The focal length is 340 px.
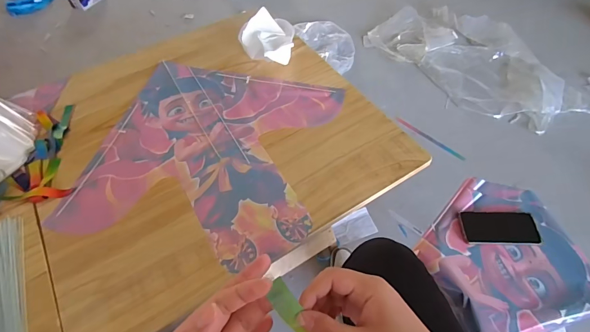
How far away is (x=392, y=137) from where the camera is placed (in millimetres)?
790

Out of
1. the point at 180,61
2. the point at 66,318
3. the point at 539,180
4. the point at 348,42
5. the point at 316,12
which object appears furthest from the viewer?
the point at 316,12

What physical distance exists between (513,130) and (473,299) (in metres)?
1.026

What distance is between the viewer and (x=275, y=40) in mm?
910

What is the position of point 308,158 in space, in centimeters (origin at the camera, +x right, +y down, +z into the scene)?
(3.0, -1.7, 75.1)

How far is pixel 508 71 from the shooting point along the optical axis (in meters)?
1.546

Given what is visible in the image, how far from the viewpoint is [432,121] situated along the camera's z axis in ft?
5.087

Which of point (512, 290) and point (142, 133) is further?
point (142, 133)

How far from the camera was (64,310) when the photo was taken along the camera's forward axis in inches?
23.13

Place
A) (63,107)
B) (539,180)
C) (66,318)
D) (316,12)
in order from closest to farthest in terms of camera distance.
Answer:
(66,318)
(63,107)
(539,180)
(316,12)

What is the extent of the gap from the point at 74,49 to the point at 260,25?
1258mm

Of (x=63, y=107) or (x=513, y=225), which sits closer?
(x=513, y=225)

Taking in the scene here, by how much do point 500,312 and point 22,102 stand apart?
116.9 centimetres

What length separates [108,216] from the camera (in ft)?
2.253

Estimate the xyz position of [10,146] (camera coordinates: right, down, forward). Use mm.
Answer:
(-625, -44, 750)

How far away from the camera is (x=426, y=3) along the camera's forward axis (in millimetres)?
1848

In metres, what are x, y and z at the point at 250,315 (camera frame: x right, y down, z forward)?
(-0.039, 0.133, 0.302)

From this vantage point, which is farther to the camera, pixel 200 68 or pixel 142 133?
pixel 200 68

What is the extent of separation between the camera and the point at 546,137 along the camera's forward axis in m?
1.390

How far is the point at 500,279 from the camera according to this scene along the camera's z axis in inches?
26.93

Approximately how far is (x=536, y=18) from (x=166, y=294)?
2.035 metres

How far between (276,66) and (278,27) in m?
0.130

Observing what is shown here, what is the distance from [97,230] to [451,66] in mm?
1615
